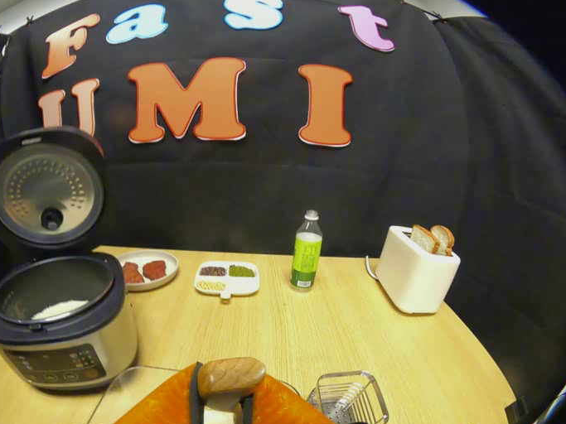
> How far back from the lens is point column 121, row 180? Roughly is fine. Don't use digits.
twenty-nine inches
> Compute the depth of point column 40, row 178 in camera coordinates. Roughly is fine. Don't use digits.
eleven inches
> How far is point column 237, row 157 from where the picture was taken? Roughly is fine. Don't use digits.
thirty inches
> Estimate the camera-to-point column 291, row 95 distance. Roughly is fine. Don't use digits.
twenty-nine inches
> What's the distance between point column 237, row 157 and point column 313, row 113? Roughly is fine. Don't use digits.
eleven inches
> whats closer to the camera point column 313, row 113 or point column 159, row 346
point column 159, row 346
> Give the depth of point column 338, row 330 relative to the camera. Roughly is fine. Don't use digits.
eighteen inches
